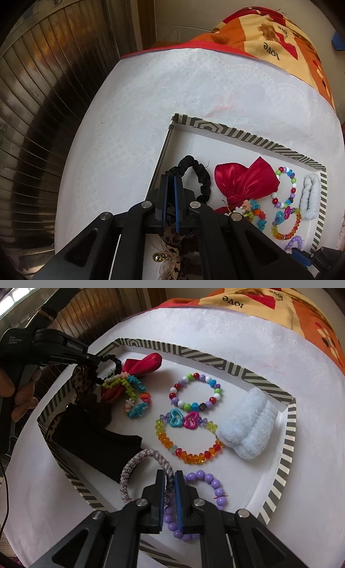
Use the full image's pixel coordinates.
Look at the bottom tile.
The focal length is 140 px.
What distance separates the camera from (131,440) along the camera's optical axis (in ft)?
0.460

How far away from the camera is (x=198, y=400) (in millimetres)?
182

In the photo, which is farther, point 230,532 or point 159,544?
point 159,544

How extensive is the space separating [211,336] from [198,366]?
83 mm

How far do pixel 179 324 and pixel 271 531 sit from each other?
1.224ft

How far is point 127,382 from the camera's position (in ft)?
0.590

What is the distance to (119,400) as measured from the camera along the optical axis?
0.197 meters

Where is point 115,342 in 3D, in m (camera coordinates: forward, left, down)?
(0.237, 0.114, -0.176)

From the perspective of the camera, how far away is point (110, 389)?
0.177m

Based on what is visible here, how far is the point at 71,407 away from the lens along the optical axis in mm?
131

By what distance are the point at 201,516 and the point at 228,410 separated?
0.452 ft

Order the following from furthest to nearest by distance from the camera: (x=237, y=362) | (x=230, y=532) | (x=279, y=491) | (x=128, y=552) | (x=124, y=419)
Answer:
1. (x=237, y=362)
2. (x=124, y=419)
3. (x=279, y=491)
4. (x=230, y=532)
5. (x=128, y=552)

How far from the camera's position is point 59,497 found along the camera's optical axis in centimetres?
13.6

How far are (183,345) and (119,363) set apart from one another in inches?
4.70

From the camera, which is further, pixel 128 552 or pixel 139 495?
pixel 139 495

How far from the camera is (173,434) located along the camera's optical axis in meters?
0.163

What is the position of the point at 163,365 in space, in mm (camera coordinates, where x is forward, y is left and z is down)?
(222, 14, -104)
